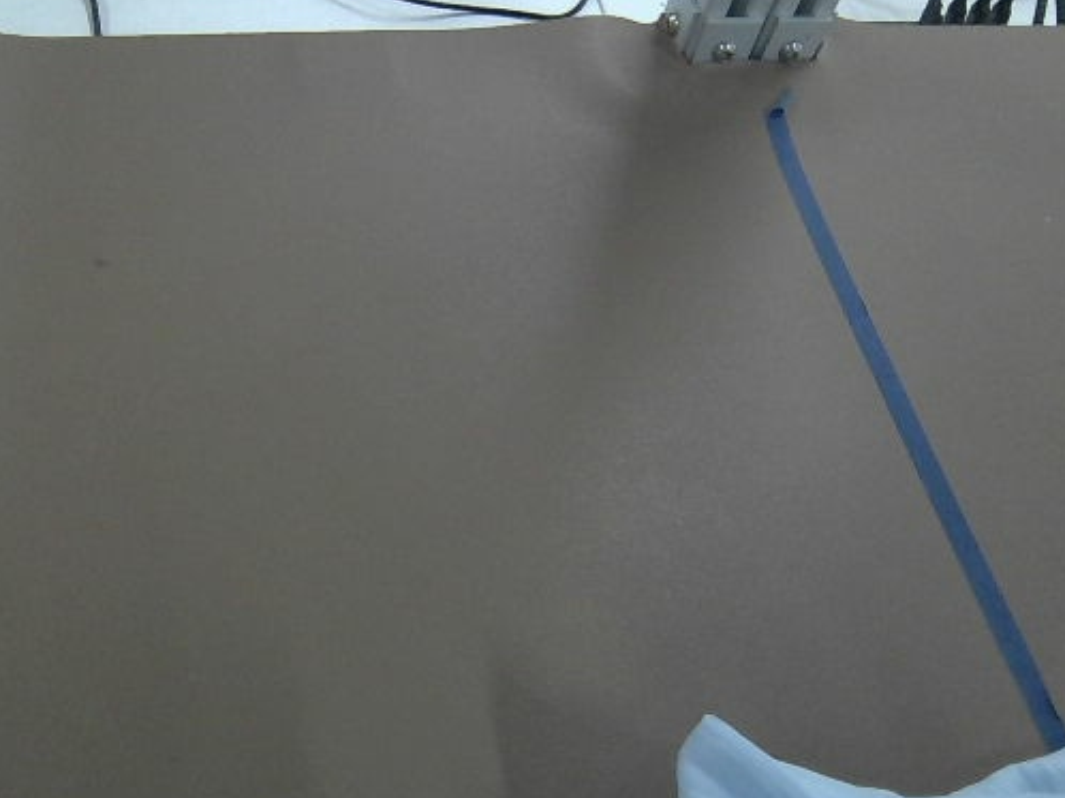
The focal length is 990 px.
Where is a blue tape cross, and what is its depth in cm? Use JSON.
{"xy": [948, 510], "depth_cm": 34.5}
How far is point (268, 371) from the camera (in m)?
0.336
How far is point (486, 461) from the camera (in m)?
0.330
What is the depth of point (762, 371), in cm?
36.4
